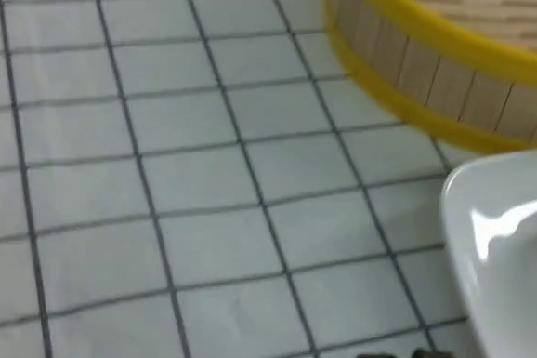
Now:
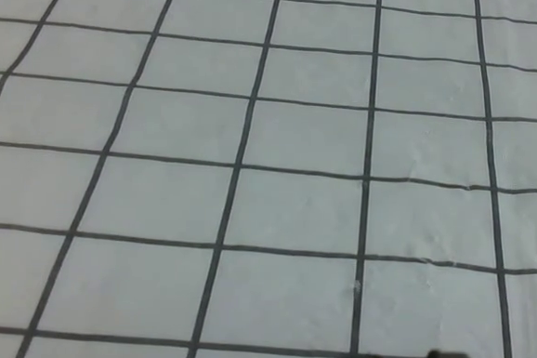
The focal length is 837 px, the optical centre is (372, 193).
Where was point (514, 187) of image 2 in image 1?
[65, 307]
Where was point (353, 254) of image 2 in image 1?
out of view
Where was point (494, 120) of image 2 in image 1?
[38, 235]
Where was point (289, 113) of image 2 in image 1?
out of view
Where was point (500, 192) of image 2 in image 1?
[51, 318]
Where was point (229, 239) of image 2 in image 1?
out of view
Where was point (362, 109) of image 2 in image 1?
out of view
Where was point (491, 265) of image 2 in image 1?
out of view
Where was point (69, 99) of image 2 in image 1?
out of view
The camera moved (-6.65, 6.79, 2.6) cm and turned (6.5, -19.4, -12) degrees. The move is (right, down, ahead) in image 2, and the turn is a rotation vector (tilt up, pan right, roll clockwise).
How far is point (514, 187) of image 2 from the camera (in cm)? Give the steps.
Same point in image 1: (65, 307)
Lens distortion: small
With the camera's turn undone = (65, 307) rotated by (-6.5, 19.4, 12) degrees = (331, 360)
Shift in x = 331 - 514 = -183 px
Pixels from centre = 331 - 372 = -41 px
Depth = (focal length * move right - pixels from centre * move ahead) / shift = (837 * (-6.65) - (-41) * 2.6) / (-183) = (-5566.05 - (-106.6)) / (-183) = -5459.45 / (-183) = 29.8 cm
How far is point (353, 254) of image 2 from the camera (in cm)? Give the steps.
Same point in image 1: out of view, so can't triangulate
Depth by eye ~ 27.2 cm
